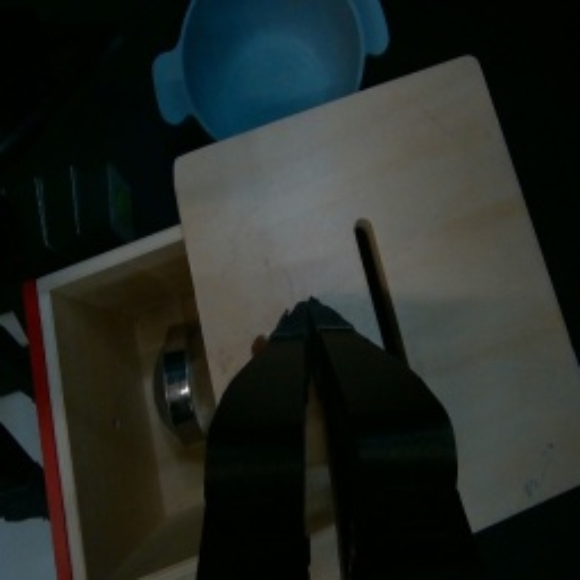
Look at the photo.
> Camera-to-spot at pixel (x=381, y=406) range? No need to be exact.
about 78 mm
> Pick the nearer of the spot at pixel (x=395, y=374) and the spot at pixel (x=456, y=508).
the spot at pixel (x=456, y=508)
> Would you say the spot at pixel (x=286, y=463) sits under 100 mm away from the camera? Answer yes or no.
yes
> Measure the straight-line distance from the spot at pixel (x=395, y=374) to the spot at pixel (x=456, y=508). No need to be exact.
about 27 mm
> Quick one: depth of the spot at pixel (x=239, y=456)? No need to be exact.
about 71 mm
